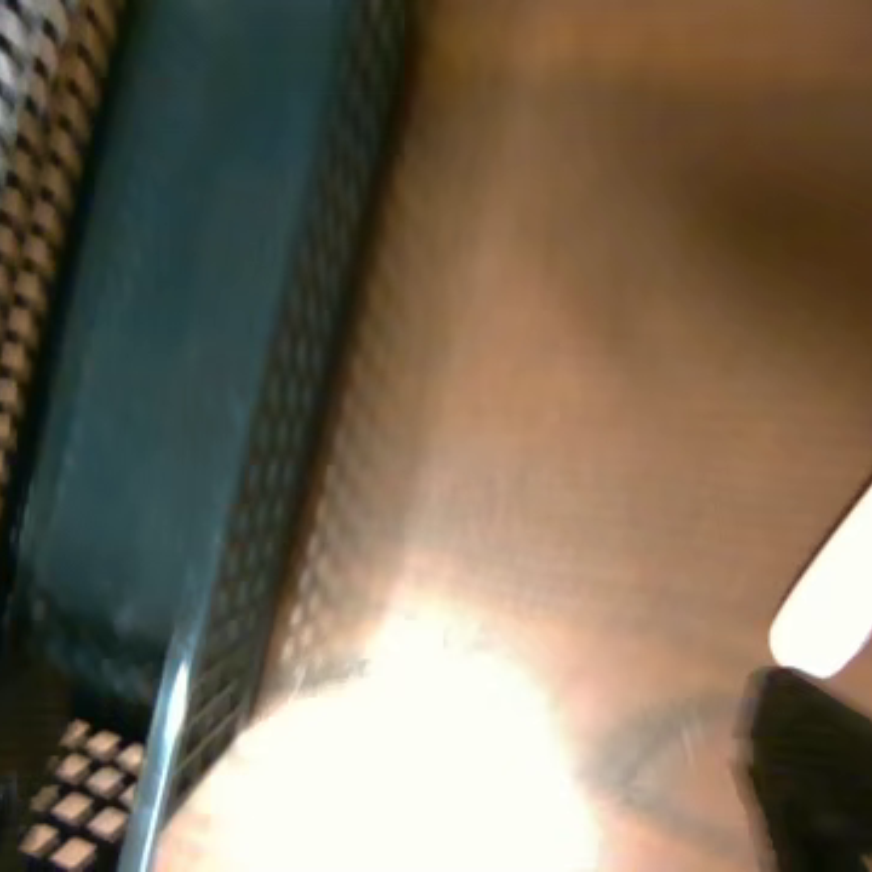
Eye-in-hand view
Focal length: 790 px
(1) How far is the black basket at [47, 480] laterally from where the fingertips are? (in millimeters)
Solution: Around 129 millimeters left.
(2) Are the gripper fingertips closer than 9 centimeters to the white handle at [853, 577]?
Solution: no
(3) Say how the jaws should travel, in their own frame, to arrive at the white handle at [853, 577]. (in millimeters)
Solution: Move the gripper 130 millimeters right, 60 millimeters down and 116 millimeters forward.
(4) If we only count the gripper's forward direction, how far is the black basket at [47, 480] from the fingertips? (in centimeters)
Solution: Estimated 18.1 centimeters.
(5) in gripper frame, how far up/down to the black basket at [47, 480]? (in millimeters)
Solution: In gripper coordinates, the vertical correction needed to align with the black basket at [47, 480] is 64 millimeters down.
